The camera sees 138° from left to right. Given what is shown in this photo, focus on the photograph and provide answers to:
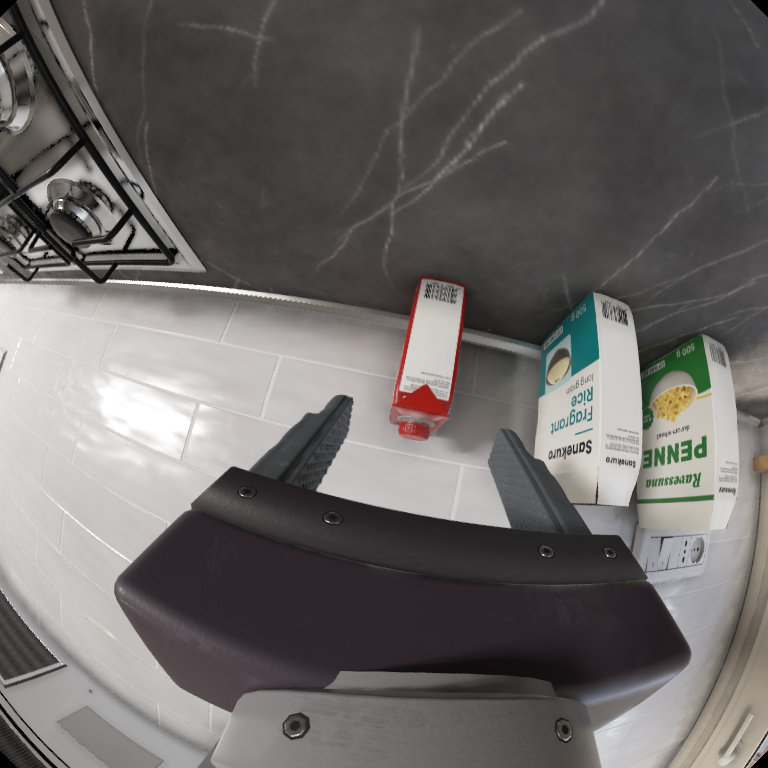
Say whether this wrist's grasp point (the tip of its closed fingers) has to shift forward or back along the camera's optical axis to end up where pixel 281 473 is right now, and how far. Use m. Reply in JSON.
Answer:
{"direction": "back", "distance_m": 0.089}

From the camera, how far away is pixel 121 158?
6.00 inches

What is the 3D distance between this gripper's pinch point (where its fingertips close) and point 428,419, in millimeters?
69

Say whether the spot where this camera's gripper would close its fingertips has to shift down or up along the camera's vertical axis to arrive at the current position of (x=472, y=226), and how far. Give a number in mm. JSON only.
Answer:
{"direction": "up", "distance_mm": 140}

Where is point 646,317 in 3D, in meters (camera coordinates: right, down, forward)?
(0.248, -0.063, 0.227)

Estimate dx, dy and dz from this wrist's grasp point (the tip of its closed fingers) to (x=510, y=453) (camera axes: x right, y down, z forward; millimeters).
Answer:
(40, 7, -36)

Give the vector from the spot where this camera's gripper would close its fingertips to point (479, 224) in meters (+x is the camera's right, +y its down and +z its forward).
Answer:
(0.045, -0.140, 0.018)

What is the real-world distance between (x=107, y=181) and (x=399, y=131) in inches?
10.91

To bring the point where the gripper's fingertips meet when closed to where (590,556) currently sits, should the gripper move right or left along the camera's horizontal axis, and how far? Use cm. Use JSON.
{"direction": "right", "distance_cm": 2.8}

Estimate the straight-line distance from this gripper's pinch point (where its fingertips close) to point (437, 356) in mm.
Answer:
83

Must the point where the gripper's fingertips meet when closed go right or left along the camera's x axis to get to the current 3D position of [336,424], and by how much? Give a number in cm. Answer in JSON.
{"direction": "left", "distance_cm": 4.5}

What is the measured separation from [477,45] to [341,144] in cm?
10.3

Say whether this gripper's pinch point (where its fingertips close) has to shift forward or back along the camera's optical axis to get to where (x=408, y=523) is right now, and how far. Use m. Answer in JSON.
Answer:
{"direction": "back", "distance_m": 0.115}

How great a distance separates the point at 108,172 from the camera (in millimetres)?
157

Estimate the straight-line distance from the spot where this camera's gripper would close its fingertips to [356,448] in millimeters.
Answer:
146

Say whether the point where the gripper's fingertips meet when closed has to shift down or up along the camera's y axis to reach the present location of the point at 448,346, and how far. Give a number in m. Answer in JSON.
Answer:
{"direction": "up", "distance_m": 0.057}

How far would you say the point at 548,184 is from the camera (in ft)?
0.493

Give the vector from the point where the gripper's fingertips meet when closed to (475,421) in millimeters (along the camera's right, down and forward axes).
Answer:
(73, 11, 140)

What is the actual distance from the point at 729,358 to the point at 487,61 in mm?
398

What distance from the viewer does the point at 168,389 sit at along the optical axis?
0.334 meters
